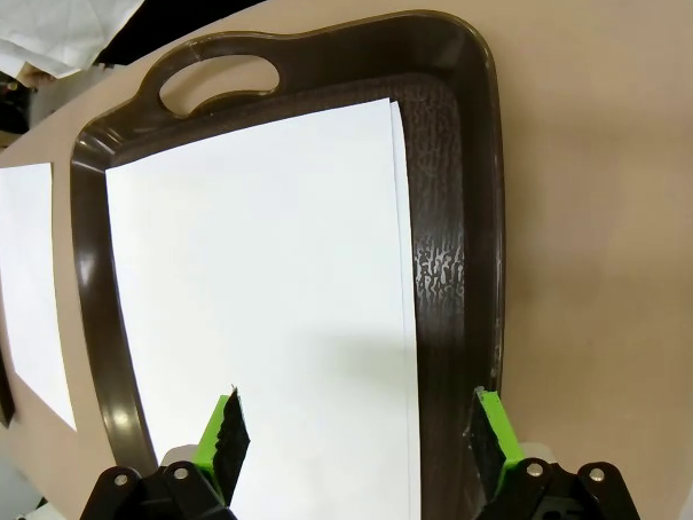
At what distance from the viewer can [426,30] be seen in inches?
5.45

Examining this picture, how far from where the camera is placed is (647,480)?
133 mm

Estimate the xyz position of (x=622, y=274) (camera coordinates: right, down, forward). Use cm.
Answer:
(10.9, 0.5, 13.9)

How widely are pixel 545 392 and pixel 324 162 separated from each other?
14.1 centimetres

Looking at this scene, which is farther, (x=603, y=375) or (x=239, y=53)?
(x=239, y=53)

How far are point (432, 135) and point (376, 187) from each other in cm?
3.3

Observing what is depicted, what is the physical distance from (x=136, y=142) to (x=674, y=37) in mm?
303

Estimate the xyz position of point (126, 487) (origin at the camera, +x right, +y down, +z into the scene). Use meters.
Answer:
(-0.055, 0.056, 0.081)

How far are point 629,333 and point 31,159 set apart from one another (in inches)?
20.68

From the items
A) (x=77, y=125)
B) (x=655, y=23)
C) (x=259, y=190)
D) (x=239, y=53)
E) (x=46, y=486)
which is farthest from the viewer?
(x=46, y=486)

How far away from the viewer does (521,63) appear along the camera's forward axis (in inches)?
5.77

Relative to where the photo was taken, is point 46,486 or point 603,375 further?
point 46,486

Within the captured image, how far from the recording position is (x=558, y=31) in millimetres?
137

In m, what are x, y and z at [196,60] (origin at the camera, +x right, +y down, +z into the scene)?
(-0.077, -0.103, 0.186)

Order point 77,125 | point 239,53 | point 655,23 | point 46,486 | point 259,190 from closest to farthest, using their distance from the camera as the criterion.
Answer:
point 655,23, point 239,53, point 259,190, point 77,125, point 46,486

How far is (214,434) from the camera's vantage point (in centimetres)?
11.0

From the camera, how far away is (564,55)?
13.8cm

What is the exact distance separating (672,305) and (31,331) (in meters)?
0.58

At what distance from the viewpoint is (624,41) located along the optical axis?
0.12m

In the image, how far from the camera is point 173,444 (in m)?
0.27

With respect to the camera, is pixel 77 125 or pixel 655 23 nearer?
pixel 655 23

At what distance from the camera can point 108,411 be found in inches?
10.74
